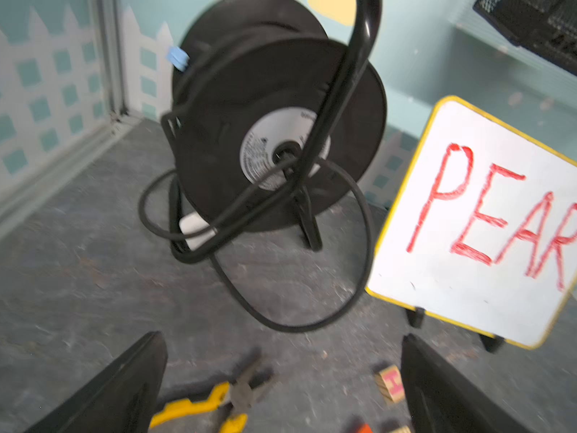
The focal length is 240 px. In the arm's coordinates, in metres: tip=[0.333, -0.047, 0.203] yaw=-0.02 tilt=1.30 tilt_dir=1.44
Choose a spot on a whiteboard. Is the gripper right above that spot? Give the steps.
Whiteboard: pixel (483, 250)
Going straight down, the gripper lands at: (204, 423)
Offset right in the image ≈ 0.350 m
Offset up in the image ≈ 0.189 m
Image right, in the arm's axes = (cos(yaw), sin(yaw)) = (cos(-0.02), sin(-0.02)) = (1.000, -0.020)
Image up, in the arm's axes = (-sin(yaw), cos(yaw)) = (0.020, 1.000)
Move = offset right * image right + offset up * image up = 0.350 * (1.000, -0.020) + 0.189 * (0.020, 1.000) = (0.354, 0.182) m
Target = tip + move = (0.333, -0.047) + (0.354, 0.182) = (0.687, 0.135) m
Distance to move = sqrt(0.354^2 + 0.182^2) = 0.398 m
Lined up (within 0.02 m)? 0.398 >= 0.02, so no
